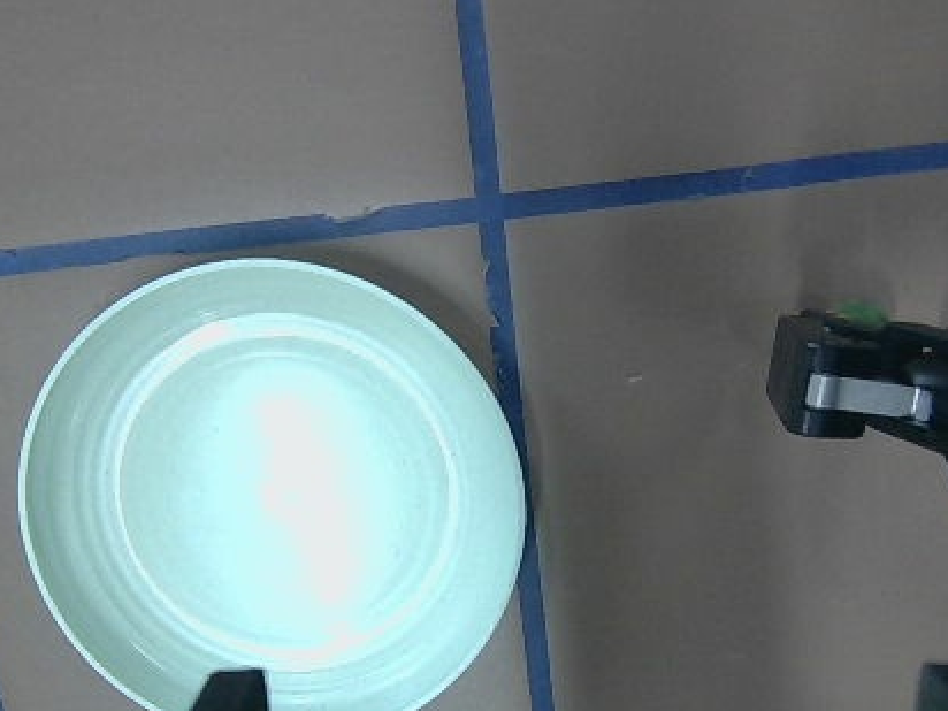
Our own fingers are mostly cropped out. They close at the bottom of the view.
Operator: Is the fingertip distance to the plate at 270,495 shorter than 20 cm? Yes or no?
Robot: no
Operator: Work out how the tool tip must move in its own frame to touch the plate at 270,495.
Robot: 11.6 cm left / 4.4 cm down / 27.2 cm forward
